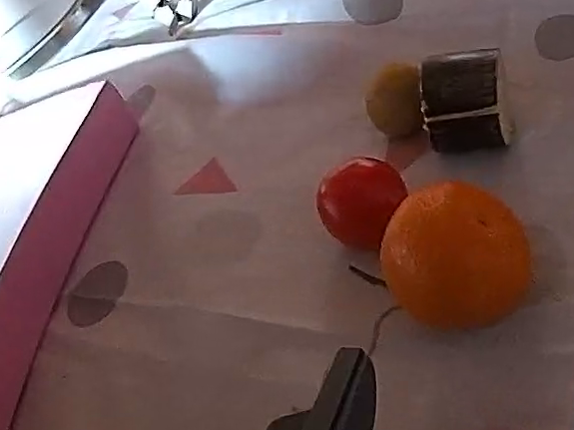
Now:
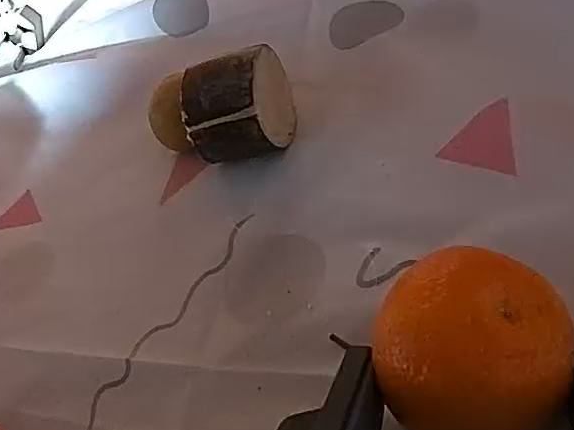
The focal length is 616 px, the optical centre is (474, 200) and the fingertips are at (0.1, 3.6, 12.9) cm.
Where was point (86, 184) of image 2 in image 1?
[284, 157]
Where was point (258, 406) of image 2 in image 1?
[513, 382]
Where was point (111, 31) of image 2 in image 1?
[292, 10]
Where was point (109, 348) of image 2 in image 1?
[339, 321]
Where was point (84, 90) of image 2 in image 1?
[268, 65]
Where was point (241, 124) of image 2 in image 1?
[481, 120]
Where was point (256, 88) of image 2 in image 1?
[498, 88]
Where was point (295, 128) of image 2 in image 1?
[515, 127]
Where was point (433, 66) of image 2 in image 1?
out of view
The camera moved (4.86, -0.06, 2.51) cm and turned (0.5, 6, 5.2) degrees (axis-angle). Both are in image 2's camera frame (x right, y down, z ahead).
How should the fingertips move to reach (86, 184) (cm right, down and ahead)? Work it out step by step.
In image 1: (284, 157)
Lens distortion: too large to triangulate
Estimated depth ~ 20.0 cm
Right of the camera ~ -14.8 cm
Down from the camera ~ -0.6 cm
Offset = (right, down, depth) - fingertips = (-14.8, -0.6, 20.0) - (0.1, 3.6, 12.9) = (-14.9, -4.2, 7.1) cm
Would the fingertips close on that exact spot? no
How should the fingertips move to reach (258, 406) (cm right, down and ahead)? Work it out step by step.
In image 1: (513, 382)
Lens distortion: too large to triangulate
Estimated depth ~ 13.1 cm
Right of the camera ~ -5.0 cm
Down from the camera ~ 4.8 cm
Offset = (right, down, depth) - fingertips = (-5.0, 4.8, 13.1) - (0.1, 3.6, 12.9) = (-5.1, 1.2, 0.2) cm
Would the fingertips close on that exact spot? no
